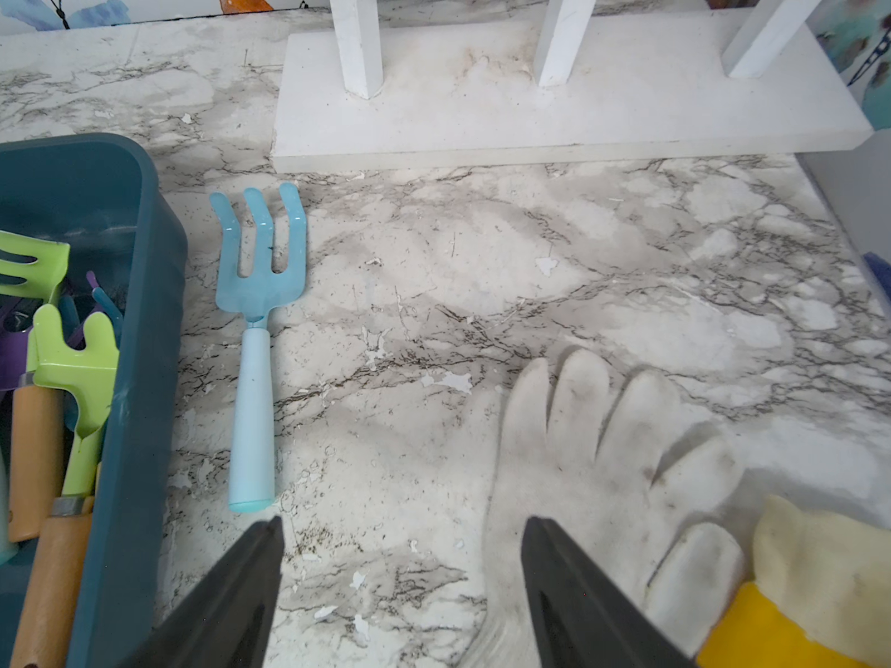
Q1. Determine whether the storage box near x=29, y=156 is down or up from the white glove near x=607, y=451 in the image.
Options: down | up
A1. up

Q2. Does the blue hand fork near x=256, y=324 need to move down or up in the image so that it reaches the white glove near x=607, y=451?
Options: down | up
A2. down

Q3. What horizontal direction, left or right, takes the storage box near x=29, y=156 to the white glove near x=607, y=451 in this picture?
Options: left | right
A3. right

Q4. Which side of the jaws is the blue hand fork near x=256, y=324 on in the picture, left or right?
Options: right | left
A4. left

